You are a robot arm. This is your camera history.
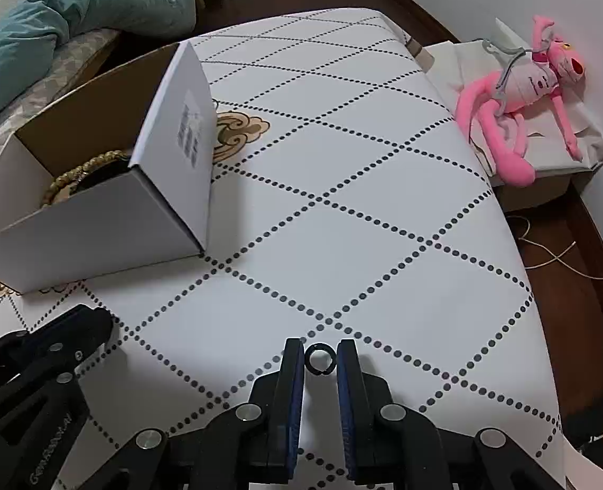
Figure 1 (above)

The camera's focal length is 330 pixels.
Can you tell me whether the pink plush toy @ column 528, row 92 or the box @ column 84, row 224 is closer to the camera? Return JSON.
{"value": "box"}
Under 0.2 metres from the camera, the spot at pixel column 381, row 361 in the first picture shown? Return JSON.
{"value": true}
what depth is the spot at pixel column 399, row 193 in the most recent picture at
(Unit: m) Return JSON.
{"value_m": 0.171}
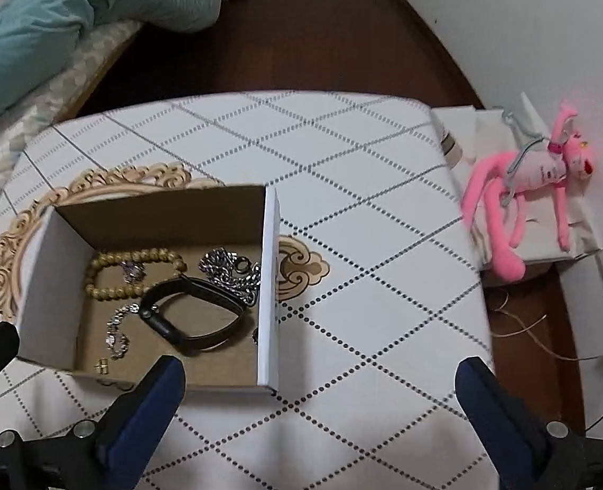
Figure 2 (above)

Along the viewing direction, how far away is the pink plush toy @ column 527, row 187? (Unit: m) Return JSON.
{"value_m": 0.573}
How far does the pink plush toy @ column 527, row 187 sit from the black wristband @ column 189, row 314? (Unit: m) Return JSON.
{"value_m": 0.688}
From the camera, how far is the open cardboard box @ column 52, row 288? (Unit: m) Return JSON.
{"value_m": 0.194}
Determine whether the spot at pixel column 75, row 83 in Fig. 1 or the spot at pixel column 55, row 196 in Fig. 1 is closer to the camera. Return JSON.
{"value": "spot at pixel column 55, row 196 in Fig. 1"}
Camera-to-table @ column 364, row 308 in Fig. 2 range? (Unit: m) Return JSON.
{"value_m": 0.234}
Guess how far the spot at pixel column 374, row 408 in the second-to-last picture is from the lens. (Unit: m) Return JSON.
{"value_m": 0.074}
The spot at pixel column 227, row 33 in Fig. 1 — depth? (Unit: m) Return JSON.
{"value_m": 0.320}
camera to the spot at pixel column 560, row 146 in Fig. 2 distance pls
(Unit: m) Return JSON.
{"value_m": 0.507}
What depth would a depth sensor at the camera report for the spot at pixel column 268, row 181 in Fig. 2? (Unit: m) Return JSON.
{"value_m": 0.290}
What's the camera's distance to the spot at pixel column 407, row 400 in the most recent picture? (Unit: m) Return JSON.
{"value_m": 0.201}
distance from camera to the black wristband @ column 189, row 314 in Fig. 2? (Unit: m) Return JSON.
{"value_m": 0.230}
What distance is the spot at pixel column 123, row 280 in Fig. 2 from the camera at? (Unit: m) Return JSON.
{"value_m": 0.243}
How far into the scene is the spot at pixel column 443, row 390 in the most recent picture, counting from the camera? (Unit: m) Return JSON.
{"value_m": 0.202}
